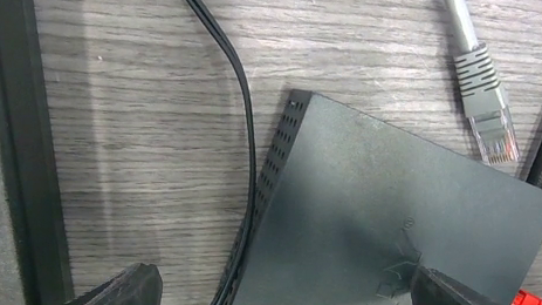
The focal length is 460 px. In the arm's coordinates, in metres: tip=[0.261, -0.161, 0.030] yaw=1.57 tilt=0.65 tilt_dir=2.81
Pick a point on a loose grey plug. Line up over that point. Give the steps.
Loose grey plug: at (485, 101)
Where the gripper would land: (285, 277)
Offset right in the picture: about 0.071 m
Offset up in the picture: about 0.055 m
Picture right, in the arm's axes = (cos(yaw), sin(yaw)) = (cos(1.57), sin(1.57)) = (0.001, 1.000)
Picture up, in the arm's axes = (-sin(yaw), cos(yaw)) = (-1.000, 0.001)
Move = offset right * picture right + offset up * picture up = 0.071 * (0.001, 1.000) + 0.055 * (-1.000, 0.001) = (-0.055, 0.071) m
New position = tip + move = (0.261, -0.161) + (-0.055, 0.071) = (0.206, -0.090) m
Distance to move = sqrt((-0.055)^2 + 0.071^2) = 0.090 m
Lined up to begin with (within 0.02 m)? 0.090 >= 0.02, so no
